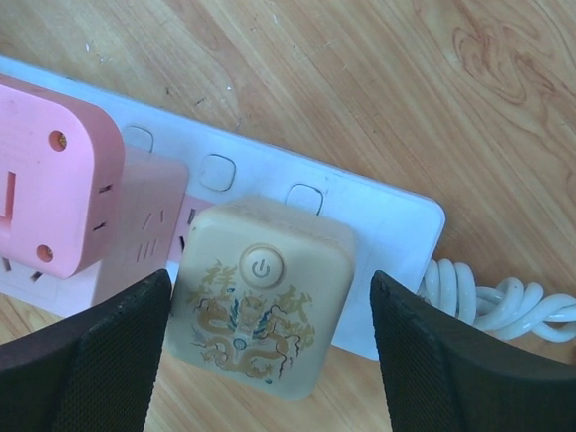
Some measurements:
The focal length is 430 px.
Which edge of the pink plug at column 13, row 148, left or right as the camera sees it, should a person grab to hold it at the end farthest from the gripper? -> left
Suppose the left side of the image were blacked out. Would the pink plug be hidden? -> yes
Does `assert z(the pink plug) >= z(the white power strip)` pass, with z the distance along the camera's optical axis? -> no
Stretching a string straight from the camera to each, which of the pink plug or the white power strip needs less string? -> the pink plug
